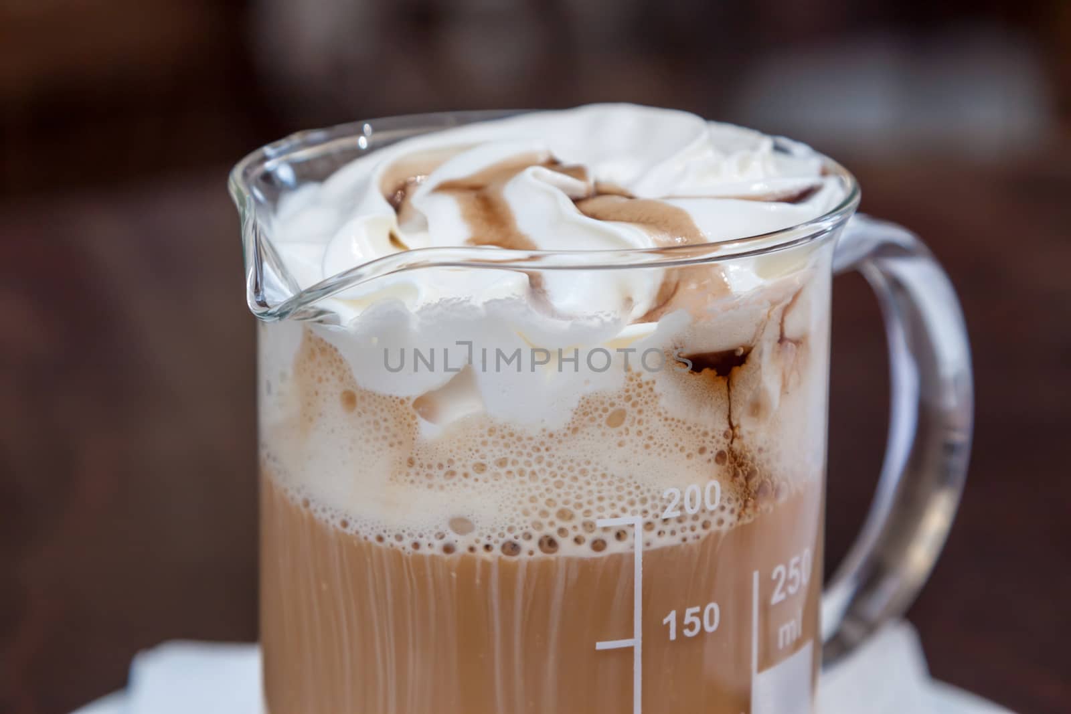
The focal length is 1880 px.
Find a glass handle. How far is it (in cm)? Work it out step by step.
Position in the image: (912, 433)
Edges: (886, 620), (921, 244)
Size in the image = sqrt((921 - 886)^2 + (620 - 244)^2) = 378 px
Real size: about 5.3 cm
Depth = focal length * real size / size in the image = 1880 * 5.3 / 378 = 26.4 cm
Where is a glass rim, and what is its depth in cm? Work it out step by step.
Position in the image: (476, 255)
Edges: (240, 212), (840, 225)
Size in the image = sqrt((840 - 240)^2 + (225 - 212)^2) = 600 px
Real size: about 6.4 cm
Depth = focal length * real size / size in the image = 1880 * 6.4 / 600 = 20.1 cm
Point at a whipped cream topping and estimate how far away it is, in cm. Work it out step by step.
Position in the image: (551, 336)
Edges: (264, 387), (829, 280)
Size in the image = sqrt((829 - 264)^2 + (387 - 280)^2) = 575 px
Real size: about 6.2 cm
Depth = focal length * real size / size in the image = 1880 * 6.2 / 575 = 20.3 cm
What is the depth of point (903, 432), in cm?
26.5
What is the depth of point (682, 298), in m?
0.20
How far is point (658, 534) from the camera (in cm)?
20.3
